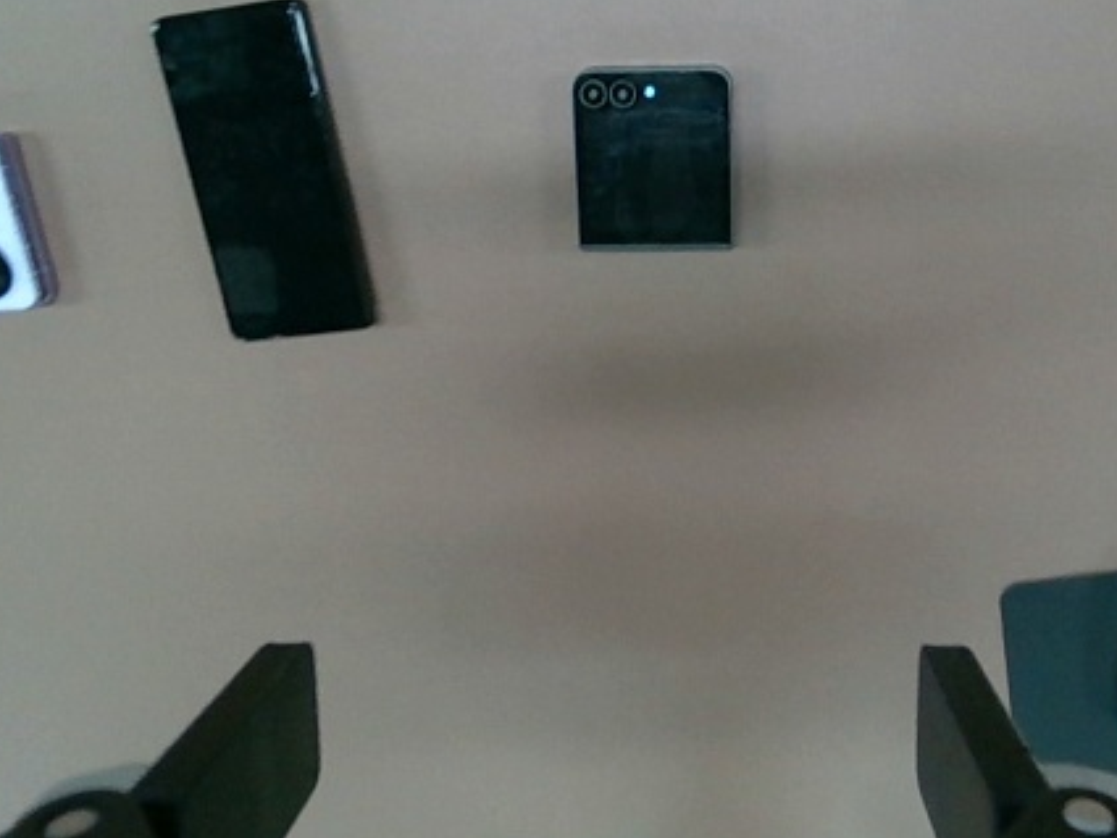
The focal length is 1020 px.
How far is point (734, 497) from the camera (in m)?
0.520
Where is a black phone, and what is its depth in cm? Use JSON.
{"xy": [240, 64], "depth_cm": 46.2}
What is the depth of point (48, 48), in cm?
47.0
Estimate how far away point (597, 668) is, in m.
0.554
